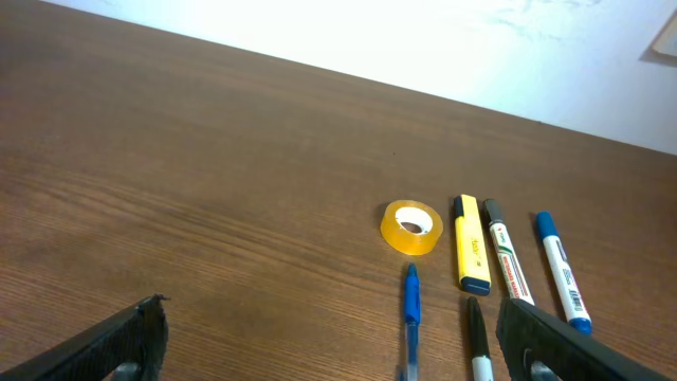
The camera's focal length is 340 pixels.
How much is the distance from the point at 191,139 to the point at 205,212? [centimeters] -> Around 11.8 centimeters, point to point.
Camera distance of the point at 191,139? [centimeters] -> 38.7 centimeters from the camera.
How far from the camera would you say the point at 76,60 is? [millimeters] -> Looks like 479 millimeters.
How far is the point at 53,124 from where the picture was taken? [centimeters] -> Approximately 36.8 centimeters.
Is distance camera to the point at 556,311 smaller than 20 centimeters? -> nope
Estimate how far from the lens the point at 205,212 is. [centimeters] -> The camera is 31.0 centimeters from the point at 205,212.
